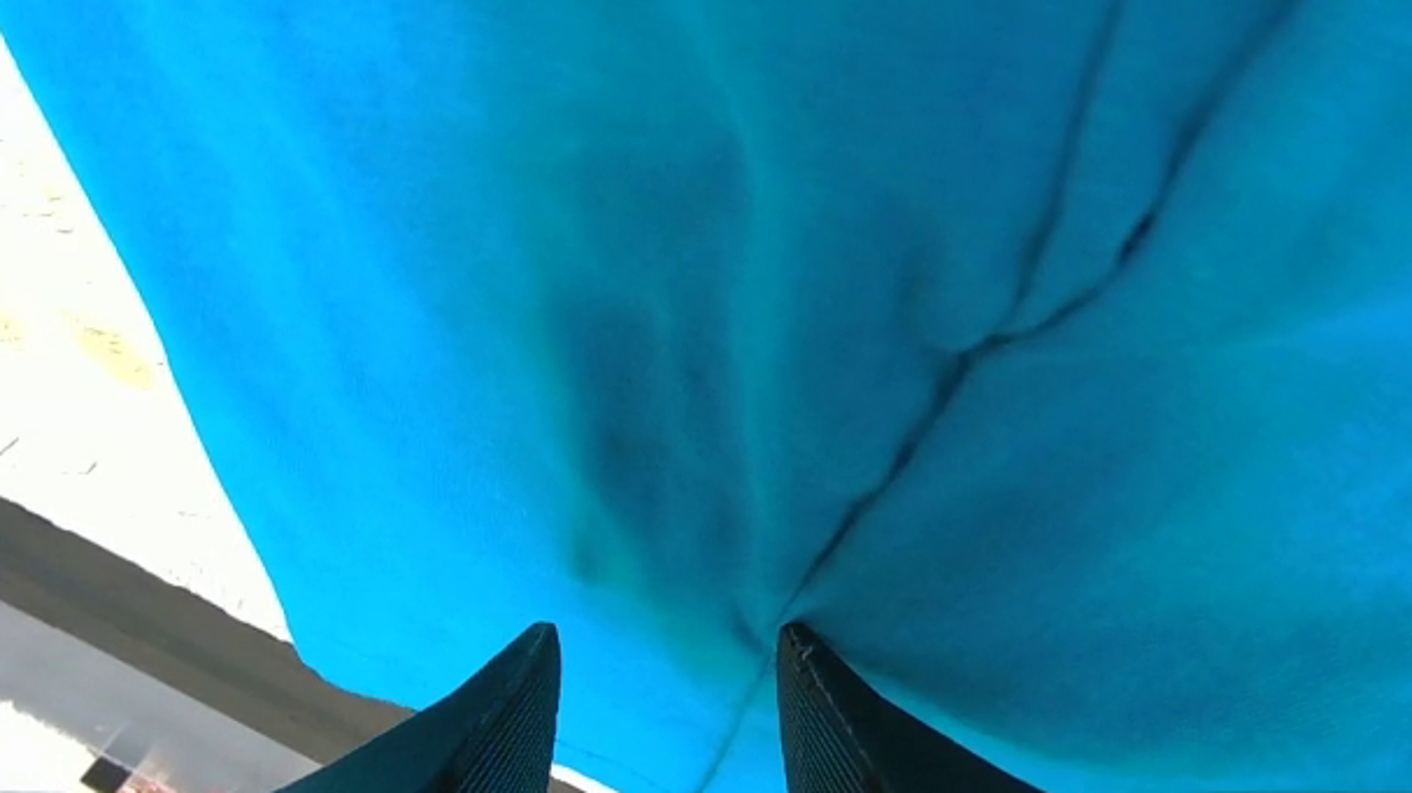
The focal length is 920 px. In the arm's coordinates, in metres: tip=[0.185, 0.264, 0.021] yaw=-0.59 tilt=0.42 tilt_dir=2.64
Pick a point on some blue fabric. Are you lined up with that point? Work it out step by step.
Blue fabric: at (945, 312)
Going straight down, the gripper lands at: (684, 606)
Gap right in the picture ≈ 0.027 m
Gap up in the picture ≈ 0.069 m
Picture right, in the arm's axes = (cos(yaw), sin(yaw)) = (cos(-0.59), sin(-0.59)) = (0.831, -0.556)
Picture up, in the arm's axes = (-sin(yaw), cos(yaw)) = (0.556, 0.831)
Move = gap right × picture right + gap up × picture up = 0.027 × (0.831, -0.556) + 0.069 × (0.556, 0.831) = (0.061, 0.042) m
Goal = tip + move = (0.185, 0.264) + (0.061, 0.042) = (0.246, 0.306) m
Length of the move = √(0.061² + 0.042²) = 0.074 m
Lined up (within 0.02 m)? 0.074 ≥ 0.02, so no
